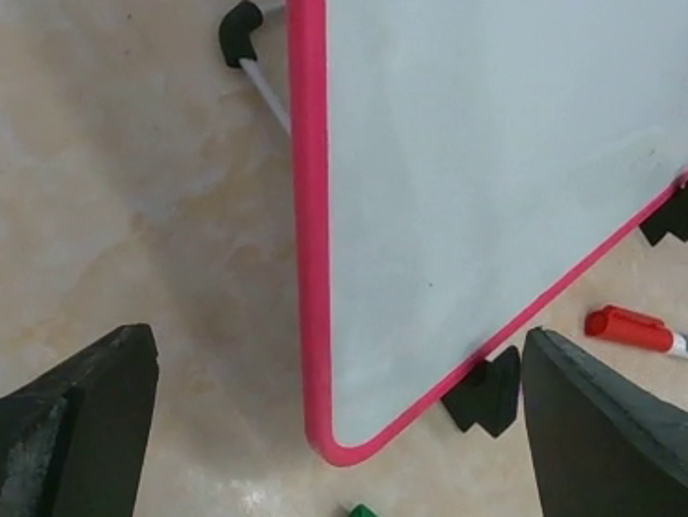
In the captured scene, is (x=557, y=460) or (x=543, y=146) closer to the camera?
(x=557, y=460)

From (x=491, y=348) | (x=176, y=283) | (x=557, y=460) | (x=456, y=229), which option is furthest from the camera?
(x=491, y=348)

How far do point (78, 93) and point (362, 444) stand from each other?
139mm

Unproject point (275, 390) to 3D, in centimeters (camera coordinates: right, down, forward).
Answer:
(-2.2, 4.2, 25.2)

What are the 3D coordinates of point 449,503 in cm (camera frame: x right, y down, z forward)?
(3.5, 8.3, 27.1)

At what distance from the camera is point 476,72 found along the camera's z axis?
0.641 feet

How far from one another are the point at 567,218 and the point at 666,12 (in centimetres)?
7.7

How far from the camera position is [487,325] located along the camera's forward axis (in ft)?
0.866

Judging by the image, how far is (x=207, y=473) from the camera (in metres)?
0.232

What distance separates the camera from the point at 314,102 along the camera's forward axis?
155 mm

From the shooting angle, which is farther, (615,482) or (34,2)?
(34,2)

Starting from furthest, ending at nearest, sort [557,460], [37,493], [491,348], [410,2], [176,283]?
[491,348]
[176,283]
[410,2]
[557,460]
[37,493]

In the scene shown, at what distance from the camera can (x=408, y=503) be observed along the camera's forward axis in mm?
263

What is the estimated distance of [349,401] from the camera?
0.214 m

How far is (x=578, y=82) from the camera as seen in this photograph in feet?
0.786

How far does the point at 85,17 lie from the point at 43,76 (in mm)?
28

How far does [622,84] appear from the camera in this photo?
265 millimetres

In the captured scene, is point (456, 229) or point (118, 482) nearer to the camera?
point (118, 482)

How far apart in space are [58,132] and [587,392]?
0.184m

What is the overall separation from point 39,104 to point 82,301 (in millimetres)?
63

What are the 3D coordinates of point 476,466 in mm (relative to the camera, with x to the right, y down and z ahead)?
(47, 73, 282)

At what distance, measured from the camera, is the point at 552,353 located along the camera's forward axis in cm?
13.5

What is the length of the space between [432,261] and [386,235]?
0.027m
